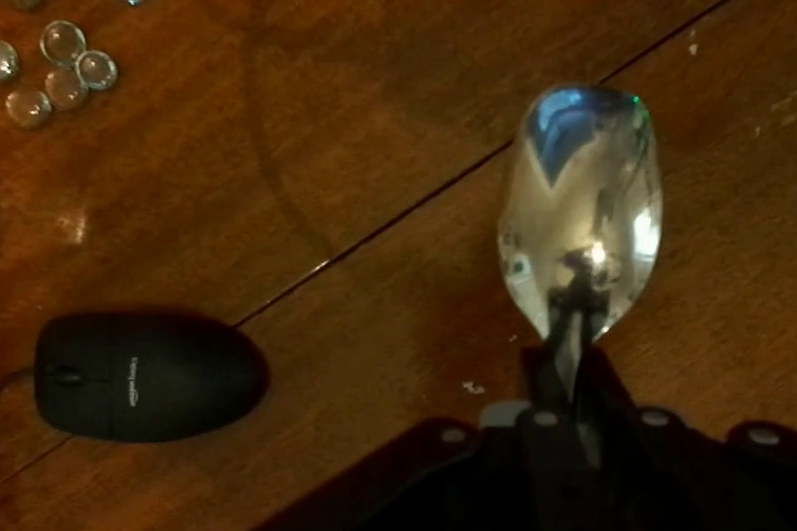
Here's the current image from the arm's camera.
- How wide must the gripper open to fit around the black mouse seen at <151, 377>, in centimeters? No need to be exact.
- 6 cm
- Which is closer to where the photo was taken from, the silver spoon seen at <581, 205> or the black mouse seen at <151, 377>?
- the silver spoon
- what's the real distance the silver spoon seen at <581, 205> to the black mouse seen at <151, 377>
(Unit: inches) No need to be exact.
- 9 in
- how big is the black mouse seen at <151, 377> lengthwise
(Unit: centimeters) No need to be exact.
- 11 cm
